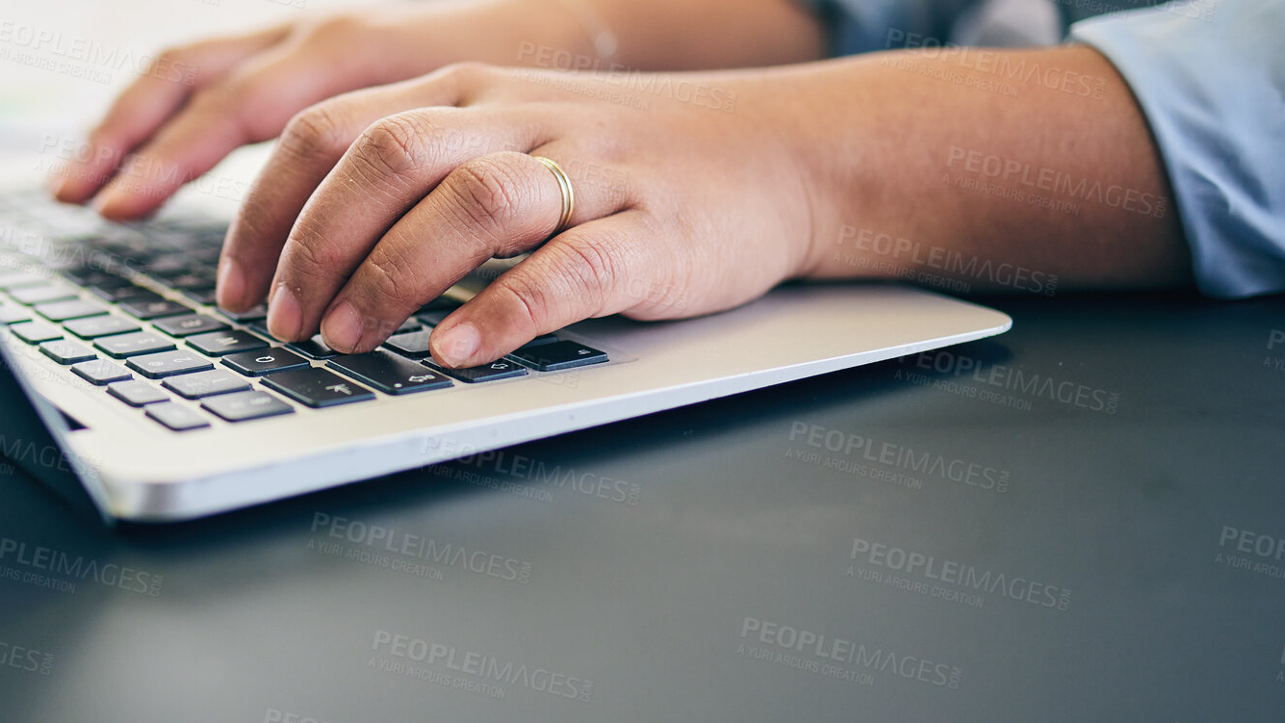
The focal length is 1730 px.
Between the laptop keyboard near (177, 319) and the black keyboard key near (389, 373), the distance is 7 cm.
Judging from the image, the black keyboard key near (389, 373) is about 3 cm long.
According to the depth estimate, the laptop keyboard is 45 cm from the camera.
